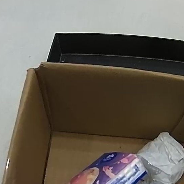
closer: the spot at <52, 13> or the cardboard box at pixel <28, 130> ... The cardboard box at pixel <28, 130>.
nearer of the spot at <26, 134> and the spot at <176, 131> ... The spot at <26, 134>.
the spot at <88, 181>/the spot at <0, 24> closer to camera ... The spot at <88, 181>.
viewer distance to the spot at <46, 136> ... 21.1 centimeters.
the spot at <136, 56> depth value ... 30.5 centimeters.
